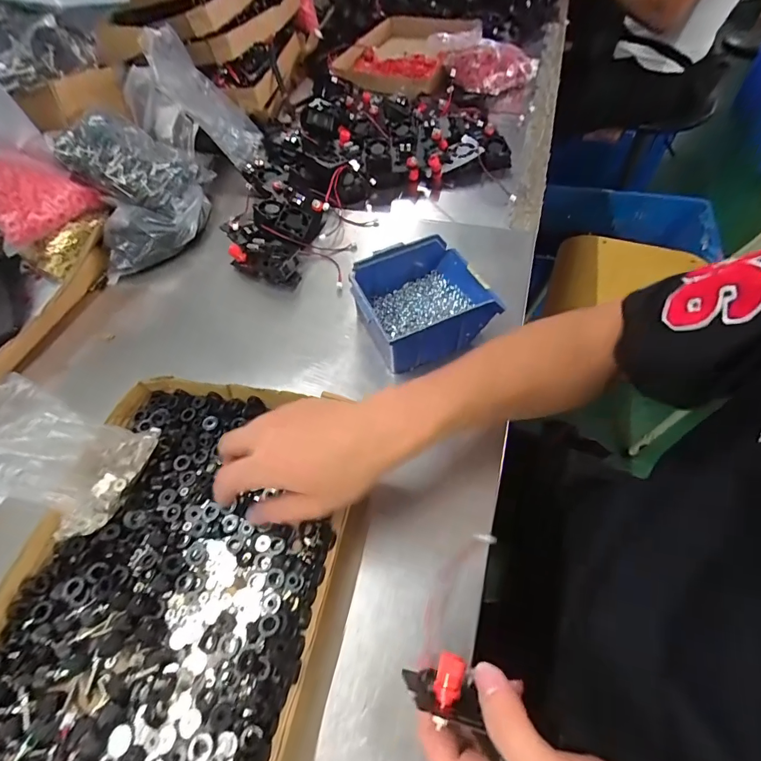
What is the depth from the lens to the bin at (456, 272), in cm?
46.5
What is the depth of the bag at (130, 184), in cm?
57.3
